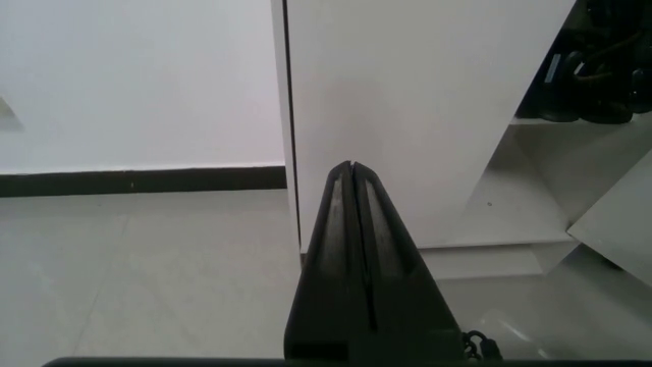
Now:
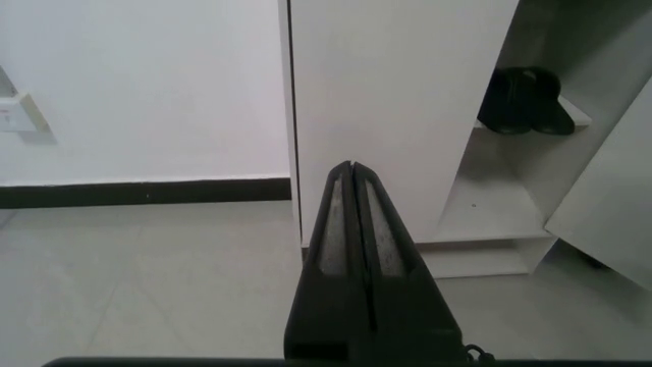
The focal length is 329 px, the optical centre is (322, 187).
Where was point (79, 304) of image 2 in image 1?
[61, 306]
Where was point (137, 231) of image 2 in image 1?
[121, 224]
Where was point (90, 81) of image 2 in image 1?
[53, 58]
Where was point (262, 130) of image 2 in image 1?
[255, 115]
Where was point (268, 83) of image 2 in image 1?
[261, 62]
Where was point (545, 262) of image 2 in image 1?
[562, 264]
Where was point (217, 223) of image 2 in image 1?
[208, 216]
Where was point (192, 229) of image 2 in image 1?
[181, 223]
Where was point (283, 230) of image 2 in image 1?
[280, 225]
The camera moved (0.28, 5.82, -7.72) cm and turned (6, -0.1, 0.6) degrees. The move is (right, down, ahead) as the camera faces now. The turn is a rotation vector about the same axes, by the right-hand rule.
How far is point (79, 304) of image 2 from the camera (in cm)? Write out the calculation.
Match in image 1: (61, 306)
Lens distortion: small
Without the rotation = (61, 306) rotated by (-6, 0.1, -0.6) degrees = (52, 349)
Disparity in y = 349 − 304 = 45 px
Pixels from centre = 349 − 187 = 162 px
Depth = (focal length × move down − pixels from centre × move ahead) / disparity = (329 × 5.82 − 162 × (-7.72)) / 45 = (1914.78 − (-1250.64)) / 45 = 3165.42 / 45 = 70.3 cm
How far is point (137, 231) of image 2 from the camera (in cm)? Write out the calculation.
Match in image 1: (121, 224)
Lens distortion: small
Without the rotation = (121, 224) rotated by (-6, 0.1, -0.6) degrees = (119, 262)
Disparity in y = 262 − 231 = 31 px
Pixels from centre = 262 − 187 = 75 px
Depth = (focal length × move down − pixels from centre × move ahead) / disparity = (329 × 5.82 − 75 × (-7.72)) / 31 = (1914.78 − (-579)) / 31 = 2493.78 / 31 = 80.4 cm
